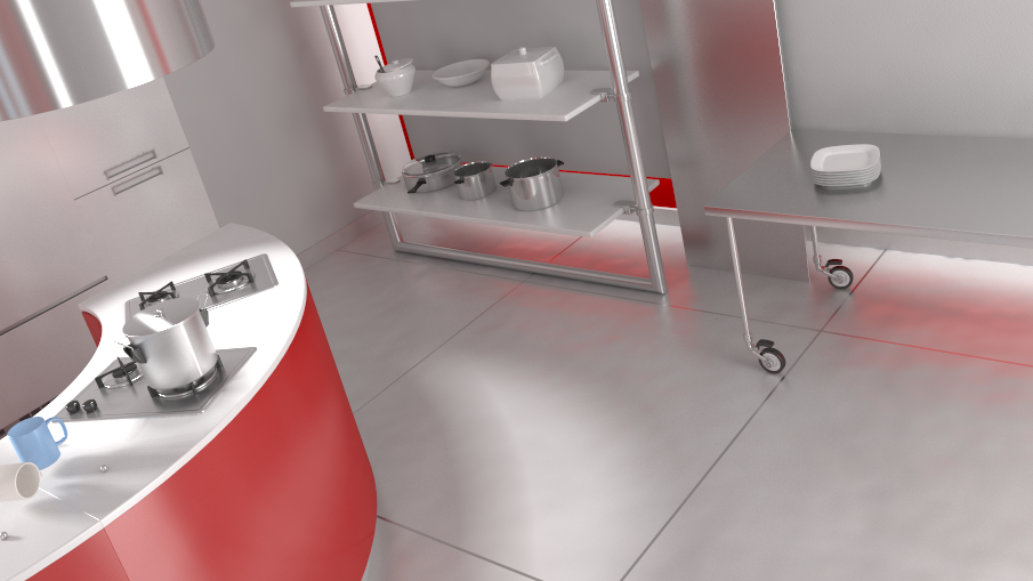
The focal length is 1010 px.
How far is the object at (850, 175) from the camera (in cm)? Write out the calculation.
Edges: (813, 180), (880, 172)
Real span ≈ 23.1 cm
Span in the image = sqrt((880 - 813)^2 + (180 - 172)^2) = 67 px
Depth = focal length * real span / span in the image = 1010 * 23.1 / 67 = 348.2 cm
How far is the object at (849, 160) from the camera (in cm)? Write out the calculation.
Edges: (810, 161), (879, 156)
Real span ≈ 23.7 cm
Span in the image = sqrt((879 - 810)^2 + (161 - 156)^2) = 69 px
Depth = focal length * real span / span in the image = 1010 * 23.7 / 69 = 346.9 cm
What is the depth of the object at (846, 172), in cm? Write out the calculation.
Edges: (813, 169), (879, 173)
Real span ≈ 22.6 cm
Span in the image = sqrt((879 - 813)^2 + (173 - 169)^2) = 66 px
Depth = focal length * real span / span in the image = 1010 * 22.6 / 66 = 345.8 cm
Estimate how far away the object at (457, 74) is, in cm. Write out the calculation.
Edges: (432, 78), (489, 63)
Real span ≈ 27.4 cm
Span in the image = sqrt((489 - 432)^2 + (78 - 63)^2) = 59 px
Depth = focal length * real span / span in the image = 1010 * 27.4 / 59 = 469.1 cm
